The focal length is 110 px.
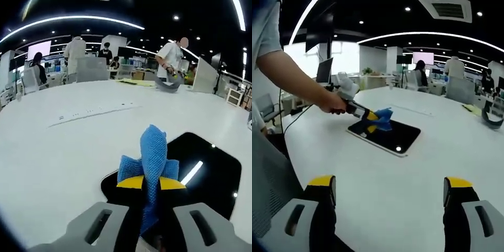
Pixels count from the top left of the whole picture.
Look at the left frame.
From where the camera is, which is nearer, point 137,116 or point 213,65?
point 137,116

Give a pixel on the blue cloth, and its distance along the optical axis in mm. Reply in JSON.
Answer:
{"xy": [152, 157], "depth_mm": 108}

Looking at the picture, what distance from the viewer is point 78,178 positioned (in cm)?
12.6

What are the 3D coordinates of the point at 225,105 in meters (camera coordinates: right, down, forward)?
(0.862, -0.192, 0.669)

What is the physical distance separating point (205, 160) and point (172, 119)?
16.1 cm

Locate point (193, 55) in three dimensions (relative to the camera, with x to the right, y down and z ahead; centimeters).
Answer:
(341.7, -388.0, 426.3)

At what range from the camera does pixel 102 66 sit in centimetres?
139.1

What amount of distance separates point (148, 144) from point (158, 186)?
50mm

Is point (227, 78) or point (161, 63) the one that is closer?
point (161, 63)

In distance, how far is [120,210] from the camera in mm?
53

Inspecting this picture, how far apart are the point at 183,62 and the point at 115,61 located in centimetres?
365.0

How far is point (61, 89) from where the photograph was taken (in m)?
0.566

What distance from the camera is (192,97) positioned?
0.636 metres

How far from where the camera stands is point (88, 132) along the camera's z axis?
219 millimetres

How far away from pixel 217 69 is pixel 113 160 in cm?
205.0

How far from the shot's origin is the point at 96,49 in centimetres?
496.8

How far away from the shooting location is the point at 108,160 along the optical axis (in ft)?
0.519

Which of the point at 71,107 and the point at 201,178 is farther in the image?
the point at 71,107
